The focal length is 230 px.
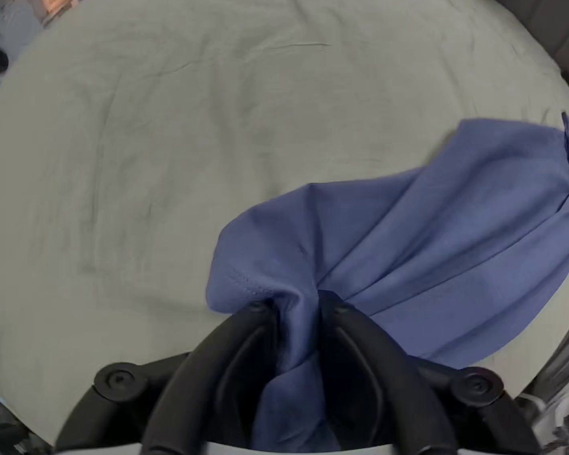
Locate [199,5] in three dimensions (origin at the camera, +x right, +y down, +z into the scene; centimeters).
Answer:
(-11.9, -27.5, 18.3)

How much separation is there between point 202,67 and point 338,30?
0.456 feet

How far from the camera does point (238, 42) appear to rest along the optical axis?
15.9 centimetres

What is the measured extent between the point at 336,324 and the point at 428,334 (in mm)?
68

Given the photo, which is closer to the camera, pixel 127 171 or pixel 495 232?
pixel 495 232

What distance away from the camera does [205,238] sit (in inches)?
4.81

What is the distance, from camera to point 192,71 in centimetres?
15.1

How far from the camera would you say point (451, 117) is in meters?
0.140

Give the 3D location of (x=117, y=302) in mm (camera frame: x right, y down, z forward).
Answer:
(-103, 50, 114)

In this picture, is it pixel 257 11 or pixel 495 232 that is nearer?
pixel 495 232

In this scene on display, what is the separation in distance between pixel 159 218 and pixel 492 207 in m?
0.209

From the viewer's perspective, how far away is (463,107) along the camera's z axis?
143 mm

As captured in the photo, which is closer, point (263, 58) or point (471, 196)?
point (471, 196)

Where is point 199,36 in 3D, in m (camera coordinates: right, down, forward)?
(-0.090, -0.185, 0.163)

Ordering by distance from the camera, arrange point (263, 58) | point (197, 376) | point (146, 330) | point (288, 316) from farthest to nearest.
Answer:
point (263, 58), point (146, 330), point (288, 316), point (197, 376)

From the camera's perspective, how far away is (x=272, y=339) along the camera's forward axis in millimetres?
84

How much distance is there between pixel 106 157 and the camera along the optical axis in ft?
0.443

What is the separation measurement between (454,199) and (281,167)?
10.8 cm

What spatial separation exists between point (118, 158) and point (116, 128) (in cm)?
3.2

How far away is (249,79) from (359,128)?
91mm

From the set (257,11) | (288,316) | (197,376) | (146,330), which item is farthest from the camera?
(257,11)

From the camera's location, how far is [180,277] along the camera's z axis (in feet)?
0.387

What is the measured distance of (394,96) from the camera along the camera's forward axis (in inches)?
5.65
